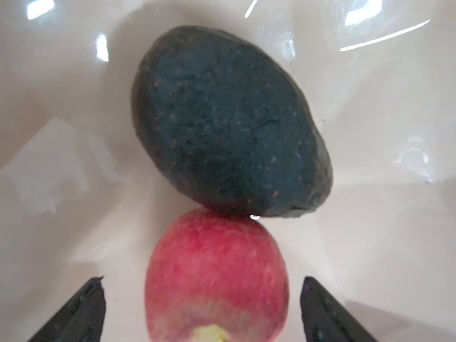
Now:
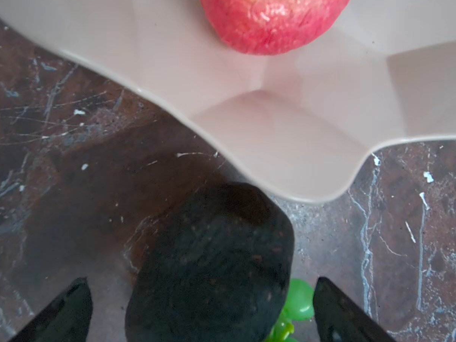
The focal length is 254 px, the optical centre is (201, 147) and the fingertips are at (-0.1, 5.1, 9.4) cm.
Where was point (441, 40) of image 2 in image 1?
[403, 310]
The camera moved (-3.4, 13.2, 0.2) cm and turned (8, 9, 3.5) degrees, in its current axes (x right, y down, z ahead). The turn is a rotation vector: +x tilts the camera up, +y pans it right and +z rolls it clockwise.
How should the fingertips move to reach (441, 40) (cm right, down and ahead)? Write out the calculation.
In image 1: (403, 310)
Lens distortion: small
Without the rotation = (403, 310) rotated by (-8, -9, -3.5) degrees = (370, 331)
Disparity in y = 331 - 40 = 291 px
Pixels from centre = 331 - 147 = 184 px
Depth = (focal length * move down - pixels from centre * move ahead) / disparity = (254 * 13.2 - 184 * 0.2) / 291 = (3352.8 - 36.8) / 291 = 3316 / 291 = 11.4 cm
Right of the camera: about 10.8 cm
Down from the camera: about -4.5 cm
From the fingertips = (right, down, depth) - fingertips = (10.8, -4.5, 11.4) - (-0.1, 5.1, 9.4) = (10.9, -9.6, 2.0) cm
Between the fingers? no
